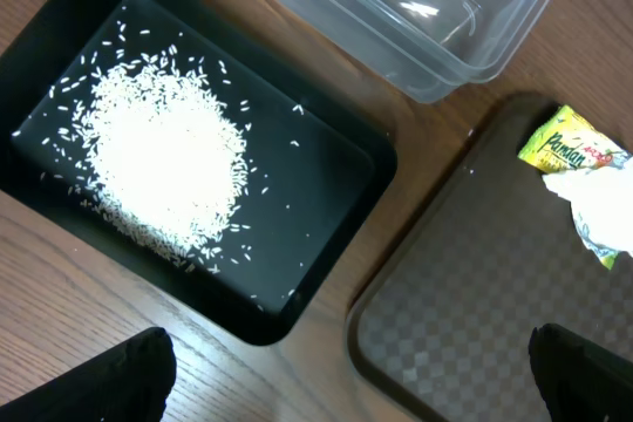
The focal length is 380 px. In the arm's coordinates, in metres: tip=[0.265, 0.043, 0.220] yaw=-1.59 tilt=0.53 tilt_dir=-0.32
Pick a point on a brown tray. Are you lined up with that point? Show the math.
Brown tray: pixel (491, 273)
Going straight down, the gripper lands at: (303, 263)
Offset right in the picture ≈ 0.167 m
Offset up in the picture ≈ -0.010 m
Picture right, in the arm's axes = (cos(yaw), sin(yaw)) = (cos(-1.59), sin(-1.59)) = (-0.019, -1.000)
Picture up, in the arm's axes = (-sin(yaw), cos(yaw)) = (1.000, -0.019)
Move = offset right · picture right + offset up · picture up = 0.167 · (-0.019, -1.000) + (-0.010) · (1.000, -0.019) = (-0.013, -0.167) m
Goal = tip + move = (0.265, 0.043) + (-0.013, -0.167) = (0.252, -0.124) m
Length of the move = √((-0.013)² + (-0.167)²) = 0.168 m
Lined up (within 0.02 m)? 0.168 ≥ 0.02, so no
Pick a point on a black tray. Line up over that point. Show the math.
Black tray: pixel (325, 177)
Going straight down, the gripper lands at: (303, 263)
Offset right in the picture ≈ 0.019 m
Offset up in the picture ≈ 0.072 m
Picture right, in the arm's axes = (cos(yaw), sin(yaw)) = (cos(-1.59), sin(-1.59)) = (-0.019, -1.000)
Picture up, in the arm's axes = (-sin(yaw), cos(yaw)) = (1.000, -0.019)
Move = offset right · picture right + offset up · picture up = 0.019 · (-0.019, -1.000) + 0.072 · (1.000, -0.019) = (0.072, -0.020) m
Goal = tip + move = (0.265, 0.043) + (0.072, -0.020) = (0.337, 0.023) m
Length of the move = √(0.072² + (-0.020)²) = 0.075 m
Lined up already (within 0.02 m)? 0.075 ≥ 0.02, so no
